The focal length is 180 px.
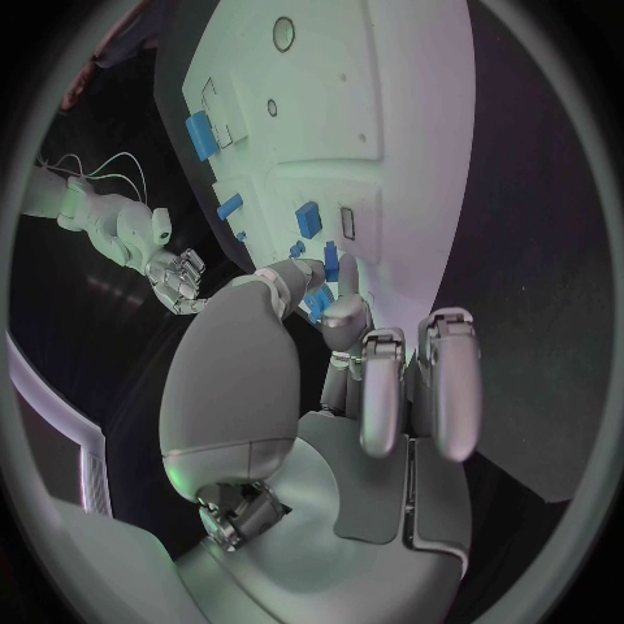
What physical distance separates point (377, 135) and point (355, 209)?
0.157 ft

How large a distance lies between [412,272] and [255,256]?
34.6 centimetres

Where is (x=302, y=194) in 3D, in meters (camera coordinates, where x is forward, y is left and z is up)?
(0.152, 0.012, 0.089)

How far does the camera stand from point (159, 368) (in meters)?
0.800

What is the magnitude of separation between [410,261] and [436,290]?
2.9cm

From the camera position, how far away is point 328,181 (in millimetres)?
125

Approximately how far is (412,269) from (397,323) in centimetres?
6.2

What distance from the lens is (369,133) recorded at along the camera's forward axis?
3.17 inches

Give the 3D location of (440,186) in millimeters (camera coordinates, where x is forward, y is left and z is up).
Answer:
(78, -73, 59)

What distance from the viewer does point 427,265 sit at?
4.52 inches

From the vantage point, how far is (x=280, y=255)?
28.0 cm

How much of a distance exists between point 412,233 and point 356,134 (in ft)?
0.214

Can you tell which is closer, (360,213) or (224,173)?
(360,213)

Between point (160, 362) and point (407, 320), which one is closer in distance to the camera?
point (407, 320)

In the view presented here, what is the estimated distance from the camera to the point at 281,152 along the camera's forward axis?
132 millimetres

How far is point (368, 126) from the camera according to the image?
7.8 centimetres

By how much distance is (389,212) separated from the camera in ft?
0.367

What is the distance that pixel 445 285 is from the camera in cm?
11.4

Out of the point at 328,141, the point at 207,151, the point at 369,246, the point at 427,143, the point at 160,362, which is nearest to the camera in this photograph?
the point at 427,143

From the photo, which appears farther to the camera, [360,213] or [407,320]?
[407,320]

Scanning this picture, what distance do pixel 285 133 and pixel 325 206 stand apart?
0.203 ft

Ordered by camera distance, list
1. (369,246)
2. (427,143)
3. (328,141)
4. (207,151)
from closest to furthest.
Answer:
1. (427,143)
2. (328,141)
3. (369,246)
4. (207,151)

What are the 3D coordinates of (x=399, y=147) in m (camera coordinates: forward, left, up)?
(0.079, -0.050, 0.078)
